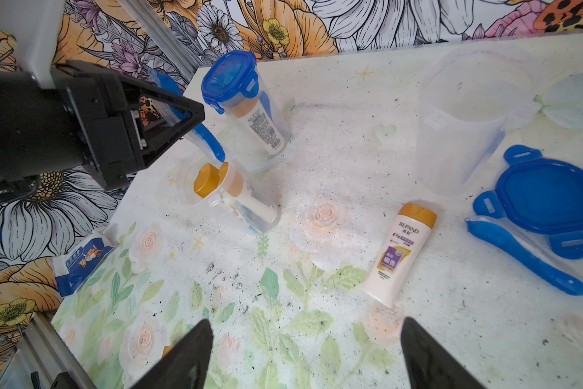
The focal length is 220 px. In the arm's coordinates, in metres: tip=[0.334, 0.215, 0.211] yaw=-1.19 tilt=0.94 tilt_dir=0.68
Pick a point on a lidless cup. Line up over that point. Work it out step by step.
Lidless cup: at (264, 220)
Going straight down, the gripper lands at: (366, 315)
Error right in the image ≈ -0.142 m
Error up in the image ≈ 0.122 m
Image right, in the arm's axes = (cos(yaw), sin(yaw)) = (cos(-1.19), sin(-1.19)) = (0.372, -0.928)
Image up, in the arm's axes = (-sin(yaw), cos(yaw)) = (0.928, 0.372)
Move = error right · image right + error up · image up = -0.142 · (0.372, -0.928) + 0.122 · (0.928, 0.372) = (0.060, 0.177) m
New position = tip + move = (0.334, 0.215) + (0.060, 0.177) = (0.394, 0.392) m
Length of the move = √(0.060² + 0.177²) = 0.187 m
Lined up to begin with (within 0.02 m)? 0.187 ≥ 0.02, so no
